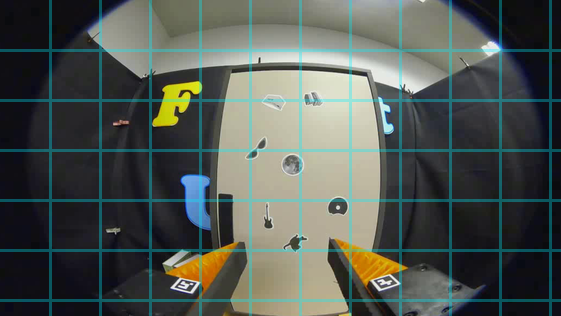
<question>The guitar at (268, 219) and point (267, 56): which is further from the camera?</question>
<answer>point (267, 56)</answer>
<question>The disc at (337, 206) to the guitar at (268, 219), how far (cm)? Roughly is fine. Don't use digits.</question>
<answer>fifteen centimetres</answer>
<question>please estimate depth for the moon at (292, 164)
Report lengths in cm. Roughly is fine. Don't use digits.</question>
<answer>thirty-seven centimetres</answer>
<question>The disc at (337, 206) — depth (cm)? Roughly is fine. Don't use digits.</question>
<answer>thirty-five centimetres</answer>
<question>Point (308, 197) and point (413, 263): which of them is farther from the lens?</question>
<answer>point (413, 263)</answer>
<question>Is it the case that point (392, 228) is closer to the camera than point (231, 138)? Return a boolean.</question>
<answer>false</answer>
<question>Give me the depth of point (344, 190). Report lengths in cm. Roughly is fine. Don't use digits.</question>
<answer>thirty-five centimetres</answer>
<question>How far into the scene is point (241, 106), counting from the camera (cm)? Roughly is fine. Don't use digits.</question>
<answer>forty centimetres</answer>
